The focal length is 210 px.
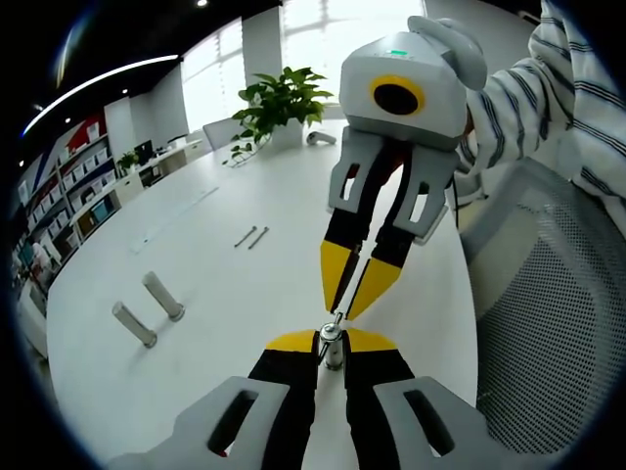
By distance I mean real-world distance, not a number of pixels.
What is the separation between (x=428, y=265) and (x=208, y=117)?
397.6 centimetres

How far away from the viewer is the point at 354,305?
0.13 meters

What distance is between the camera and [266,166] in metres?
0.60

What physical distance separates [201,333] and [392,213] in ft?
0.71

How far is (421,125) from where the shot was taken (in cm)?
9.3

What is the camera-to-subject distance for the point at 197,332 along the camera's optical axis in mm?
177

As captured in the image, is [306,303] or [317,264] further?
[317,264]

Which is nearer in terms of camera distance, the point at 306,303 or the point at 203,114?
the point at 306,303

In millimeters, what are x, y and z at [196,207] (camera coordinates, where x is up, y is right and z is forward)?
(79, -316, 425)

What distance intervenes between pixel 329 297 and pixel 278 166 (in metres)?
0.54

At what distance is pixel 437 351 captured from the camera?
14.9 centimetres

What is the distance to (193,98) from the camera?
2.56 m

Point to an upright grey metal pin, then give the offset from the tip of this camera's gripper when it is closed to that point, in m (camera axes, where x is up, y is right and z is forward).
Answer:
(334, 351), offset (-0.016, 0.001, 0.009)

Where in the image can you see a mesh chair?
[547, 324]

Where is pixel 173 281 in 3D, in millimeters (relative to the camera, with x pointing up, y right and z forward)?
(-61, -223, 237)

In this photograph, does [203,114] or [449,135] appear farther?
[203,114]

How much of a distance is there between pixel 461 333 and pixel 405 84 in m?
0.21

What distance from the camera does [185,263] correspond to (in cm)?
26.6

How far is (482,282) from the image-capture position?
23.9 centimetres
